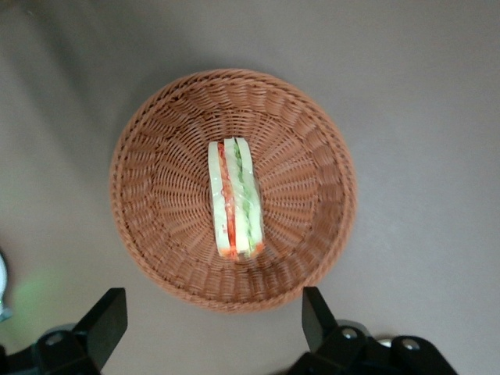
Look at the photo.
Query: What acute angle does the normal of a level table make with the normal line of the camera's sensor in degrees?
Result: Roughly 13°.
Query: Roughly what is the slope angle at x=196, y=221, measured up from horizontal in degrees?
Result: Roughly 5°.
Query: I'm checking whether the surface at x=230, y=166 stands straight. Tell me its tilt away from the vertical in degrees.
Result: Roughly 42°.
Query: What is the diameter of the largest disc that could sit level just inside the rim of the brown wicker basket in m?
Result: Roughly 0.272 m.
